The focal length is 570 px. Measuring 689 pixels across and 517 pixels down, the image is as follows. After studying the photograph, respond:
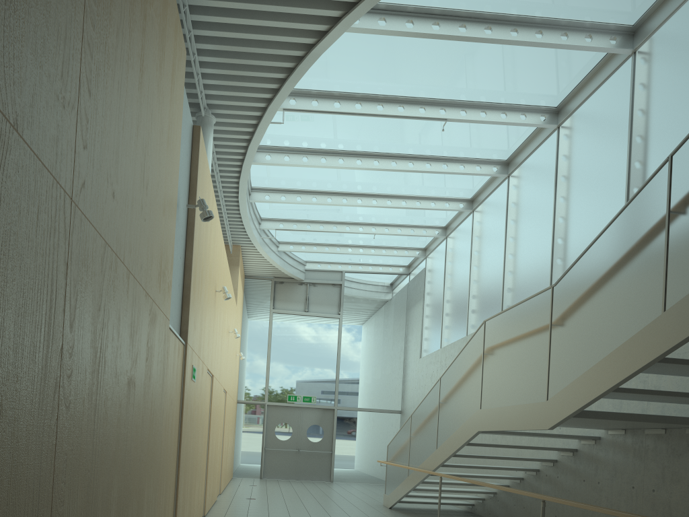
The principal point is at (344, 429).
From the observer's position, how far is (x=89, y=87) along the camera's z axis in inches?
87.7

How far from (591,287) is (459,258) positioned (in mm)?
8464

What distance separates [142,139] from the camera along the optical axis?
3130 millimetres

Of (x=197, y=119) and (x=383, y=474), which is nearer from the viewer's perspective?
(x=197, y=119)

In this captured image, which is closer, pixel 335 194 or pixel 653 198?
pixel 653 198

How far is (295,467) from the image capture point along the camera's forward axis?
16250 mm

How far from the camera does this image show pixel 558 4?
6120mm

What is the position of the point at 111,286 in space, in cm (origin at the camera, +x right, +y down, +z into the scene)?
(-110, -67, 269)

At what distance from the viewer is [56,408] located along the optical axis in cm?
207

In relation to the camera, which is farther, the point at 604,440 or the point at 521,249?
the point at 521,249

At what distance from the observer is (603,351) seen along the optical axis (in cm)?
415

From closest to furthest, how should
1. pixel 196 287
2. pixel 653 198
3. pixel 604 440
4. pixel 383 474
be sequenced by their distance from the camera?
1. pixel 653 198
2. pixel 196 287
3. pixel 604 440
4. pixel 383 474

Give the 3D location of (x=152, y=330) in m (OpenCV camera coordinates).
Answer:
(-1.24, -0.64, 3.70)

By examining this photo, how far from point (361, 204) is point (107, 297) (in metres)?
9.62

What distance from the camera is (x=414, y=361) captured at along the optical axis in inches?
611

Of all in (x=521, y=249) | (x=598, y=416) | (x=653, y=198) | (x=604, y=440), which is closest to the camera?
(x=653, y=198)

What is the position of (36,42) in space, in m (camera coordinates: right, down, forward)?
(-0.93, -1.17, 1.73)

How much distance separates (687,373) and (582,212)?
4.19 meters

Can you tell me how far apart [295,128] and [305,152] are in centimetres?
74

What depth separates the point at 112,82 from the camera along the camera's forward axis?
2515 millimetres

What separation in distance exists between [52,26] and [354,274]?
1505cm

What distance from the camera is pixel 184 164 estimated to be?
505 centimetres

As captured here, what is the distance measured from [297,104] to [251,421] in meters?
9.49
